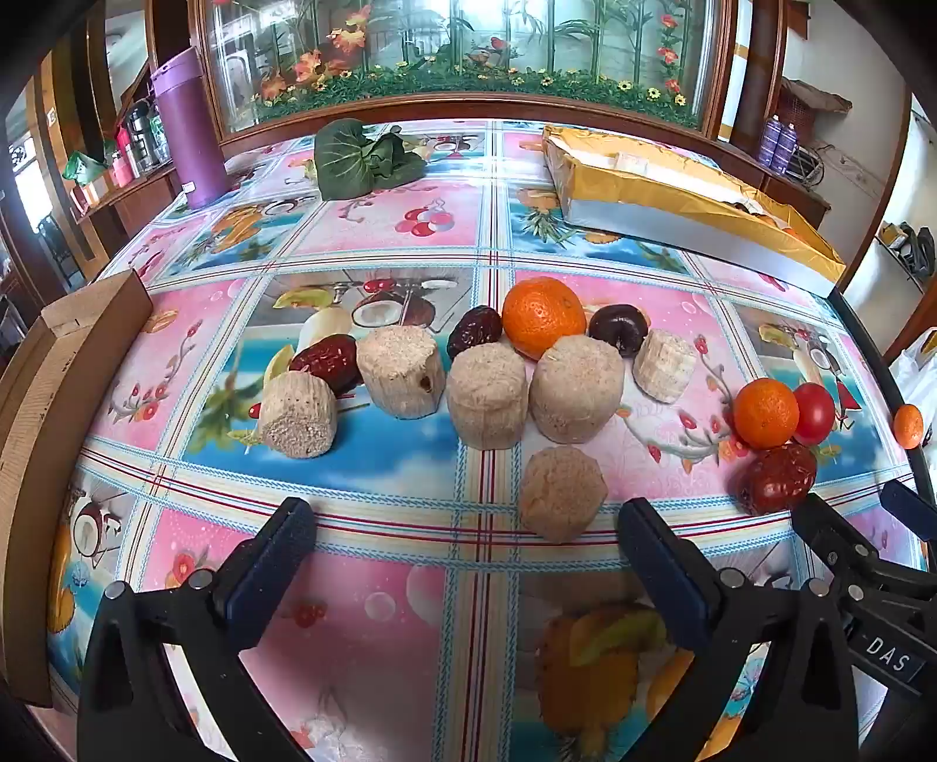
* **grip width for the beige cylinder at (x=486, y=384):** 1.0 inches
* **the green leafy vegetable at (x=352, y=165) or the beige cylinder at (x=486, y=384) in front:** the beige cylinder
* **the beige cylinder at (x=486, y=384) len:** 1.4 inches
* **distance camera to the purple flask at (x=209, y=170):** 11.4 inches
